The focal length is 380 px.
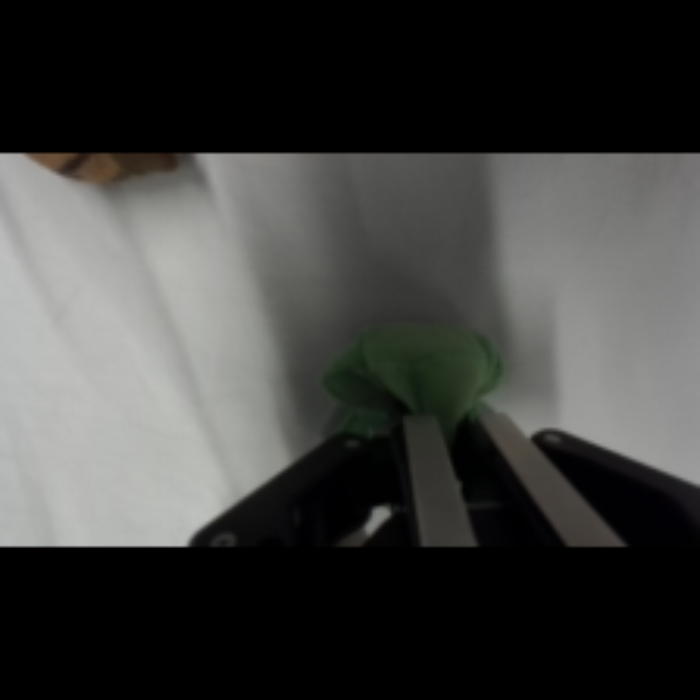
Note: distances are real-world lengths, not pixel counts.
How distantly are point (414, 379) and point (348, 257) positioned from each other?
0.06 m

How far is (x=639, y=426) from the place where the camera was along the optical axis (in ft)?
0.59

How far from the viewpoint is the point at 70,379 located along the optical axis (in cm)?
17.9

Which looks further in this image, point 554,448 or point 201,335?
point 201,335

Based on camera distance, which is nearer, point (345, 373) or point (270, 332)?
point (345, 373)

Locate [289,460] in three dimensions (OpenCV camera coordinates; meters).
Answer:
(-0.031, 0.054, 0.190)

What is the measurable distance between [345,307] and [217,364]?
0.214 ft

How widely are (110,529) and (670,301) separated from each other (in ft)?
0.97

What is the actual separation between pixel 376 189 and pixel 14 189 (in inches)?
5.84

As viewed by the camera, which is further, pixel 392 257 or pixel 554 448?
pixel 392 257

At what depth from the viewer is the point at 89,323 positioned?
0.561 ft

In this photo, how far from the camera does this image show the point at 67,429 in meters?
0.19

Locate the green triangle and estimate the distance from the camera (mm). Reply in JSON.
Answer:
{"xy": [414, 373], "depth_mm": 134}

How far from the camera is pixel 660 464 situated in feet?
0.61

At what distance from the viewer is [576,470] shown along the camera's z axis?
9.8 cm

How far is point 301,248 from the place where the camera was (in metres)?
0.16

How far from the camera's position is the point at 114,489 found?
0.20 meters

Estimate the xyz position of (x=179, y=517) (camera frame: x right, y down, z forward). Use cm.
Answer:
(-9.2, 8.7, 20.2)
